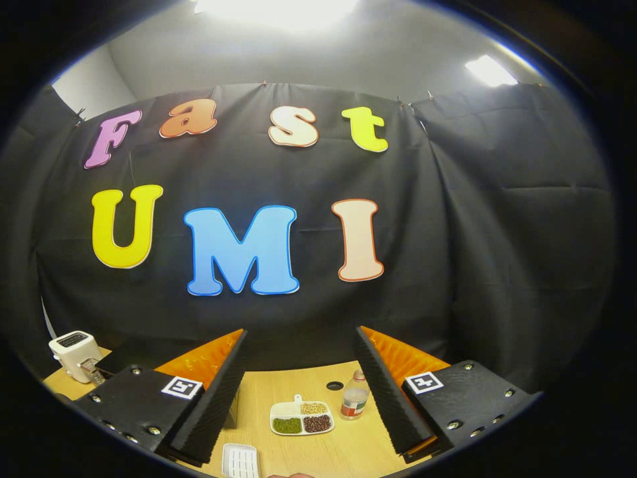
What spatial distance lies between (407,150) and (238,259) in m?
0.78

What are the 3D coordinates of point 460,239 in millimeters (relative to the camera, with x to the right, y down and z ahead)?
(528, 0, 655)

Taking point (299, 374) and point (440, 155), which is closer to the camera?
point (299, 374)

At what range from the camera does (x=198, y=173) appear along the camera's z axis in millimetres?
534

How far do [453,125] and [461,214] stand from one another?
43.3 centimetres

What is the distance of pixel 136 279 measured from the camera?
0.45m

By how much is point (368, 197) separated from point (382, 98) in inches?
25.15

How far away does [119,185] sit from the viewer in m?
0.44

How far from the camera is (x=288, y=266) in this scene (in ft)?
1.96

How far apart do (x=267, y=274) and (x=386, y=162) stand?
61.0 cm

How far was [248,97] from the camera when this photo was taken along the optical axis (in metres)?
0.60

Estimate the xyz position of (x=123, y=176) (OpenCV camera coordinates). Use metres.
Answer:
(-0.630, -0.246, 0.444)

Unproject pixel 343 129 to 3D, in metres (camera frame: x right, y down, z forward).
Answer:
(0.103, -0.459, 0.690)

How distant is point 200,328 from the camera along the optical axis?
19.94 inches

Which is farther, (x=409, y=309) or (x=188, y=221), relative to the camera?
(x=409, y=309)

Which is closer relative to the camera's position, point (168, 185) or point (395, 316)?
point (168, 185)

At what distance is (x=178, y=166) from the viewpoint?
51.4 centimetres

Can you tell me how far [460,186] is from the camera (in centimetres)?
65.7

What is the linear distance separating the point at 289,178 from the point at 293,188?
39mm

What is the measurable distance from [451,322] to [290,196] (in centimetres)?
80.9

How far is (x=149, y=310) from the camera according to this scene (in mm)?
459
